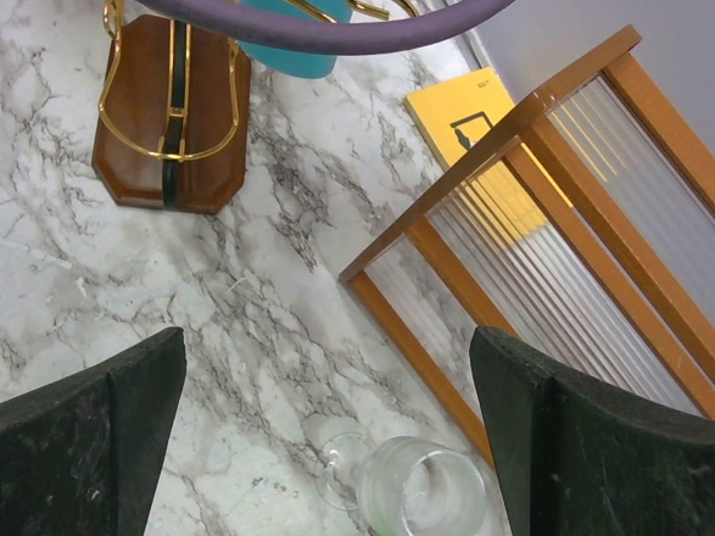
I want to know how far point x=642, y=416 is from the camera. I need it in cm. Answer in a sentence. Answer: The camera is 7.8 cm from point x=642, y=416.
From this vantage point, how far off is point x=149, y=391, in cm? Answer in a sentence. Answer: The camera is 11.8 cm from point x=149, y=391.
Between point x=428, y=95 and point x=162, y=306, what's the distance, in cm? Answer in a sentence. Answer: My estimate is 39.4 cm.
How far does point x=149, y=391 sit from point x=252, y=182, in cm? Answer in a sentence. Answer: I get 39.7 cm.
